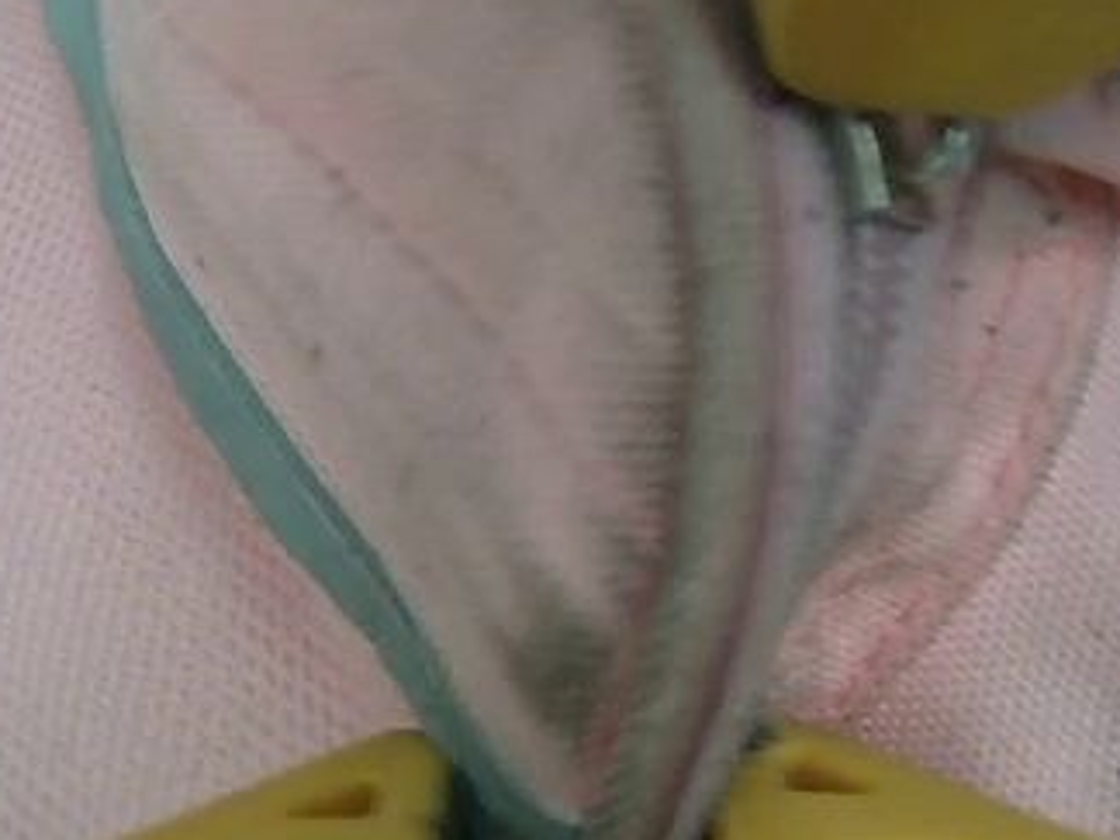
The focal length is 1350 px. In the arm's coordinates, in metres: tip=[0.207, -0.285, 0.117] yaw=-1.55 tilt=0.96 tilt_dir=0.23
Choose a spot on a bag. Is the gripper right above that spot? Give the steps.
Bag: pixel (36, 475)
Spot straight below the gripper: (561, 776)
Error right in the picture ~ -0.047 m
Error up in the picture ~ 0.026 m
Picture right, in the arm's axes = (cos(yaw), sin(yaw)) = (cos(-1.55), sin(-1.55)) = (0.021, -1.000)
Picture up, in the arm's axes = (-sin(yaw), cos(yaw)) = (1.000, 0.021)
Move = error right * picture right + error up * picture up = -0.047 * (0.021, -1.000) + 0.026 * (1.000, 0.021) = (0.025, 0.048) m
New position = tip + move = (0.207, -0.285) + (0.025, 0.048) = (0.232, -0.237) m
Distance to move = sqrt(0.025**2 + 0.048**2) = 0.054 m
Lined up (within 0.02 m)? 0.054 >= 0.02, so no
